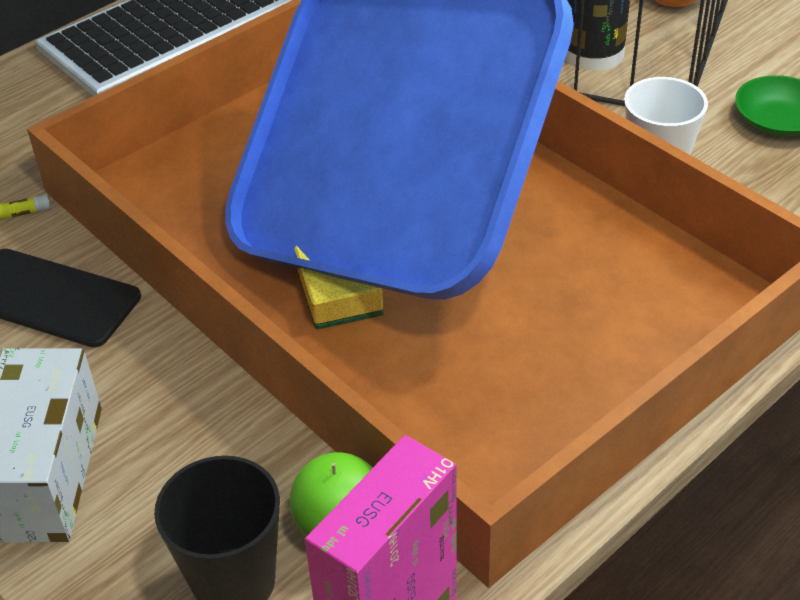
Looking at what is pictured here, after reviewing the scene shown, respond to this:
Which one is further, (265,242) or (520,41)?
(265,242)

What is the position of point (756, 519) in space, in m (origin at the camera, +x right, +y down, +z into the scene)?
(0.522, 0.321, 1.859)

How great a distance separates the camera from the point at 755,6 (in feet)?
4.61

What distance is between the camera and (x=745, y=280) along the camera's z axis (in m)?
1.09

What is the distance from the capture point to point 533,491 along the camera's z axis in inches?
33.65

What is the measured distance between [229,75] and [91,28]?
0.21 m

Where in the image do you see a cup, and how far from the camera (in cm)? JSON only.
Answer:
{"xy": [222, 523], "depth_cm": 89.8}

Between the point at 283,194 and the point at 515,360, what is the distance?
25.8 cm

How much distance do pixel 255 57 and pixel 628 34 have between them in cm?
40.4

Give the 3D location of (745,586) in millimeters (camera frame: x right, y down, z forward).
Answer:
(484, 401, 1780)

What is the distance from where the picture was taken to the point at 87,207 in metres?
1.14

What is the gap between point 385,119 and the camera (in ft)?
3.55

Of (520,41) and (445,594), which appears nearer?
(445,594)

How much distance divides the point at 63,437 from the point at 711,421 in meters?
0.49

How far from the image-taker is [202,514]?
2.904ft

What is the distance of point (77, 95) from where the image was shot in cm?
132.5

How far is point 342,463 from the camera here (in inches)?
35.17
